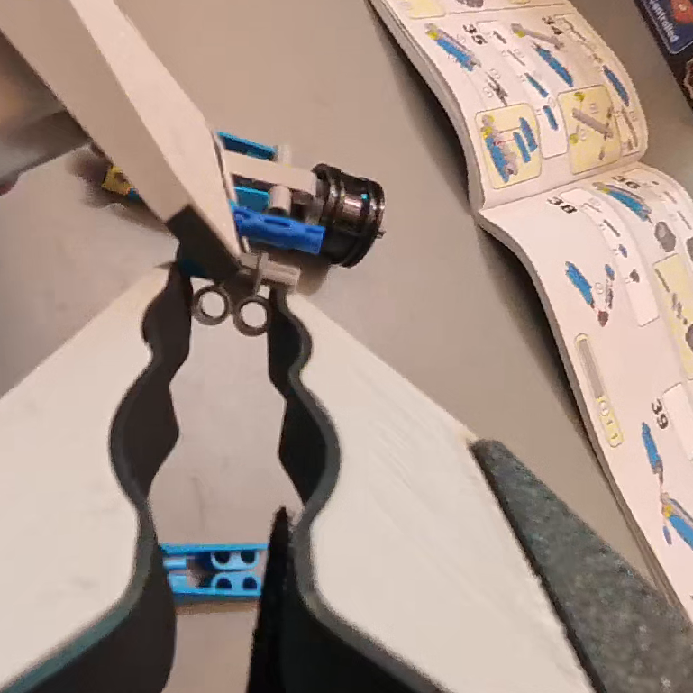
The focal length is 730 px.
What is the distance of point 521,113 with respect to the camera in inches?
12.86

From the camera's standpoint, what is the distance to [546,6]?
38.0 centimetres

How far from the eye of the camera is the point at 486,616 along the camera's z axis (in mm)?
73

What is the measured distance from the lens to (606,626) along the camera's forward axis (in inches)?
2.92

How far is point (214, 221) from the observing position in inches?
4.85

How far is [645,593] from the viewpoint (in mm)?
79

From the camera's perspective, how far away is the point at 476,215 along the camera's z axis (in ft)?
1.026
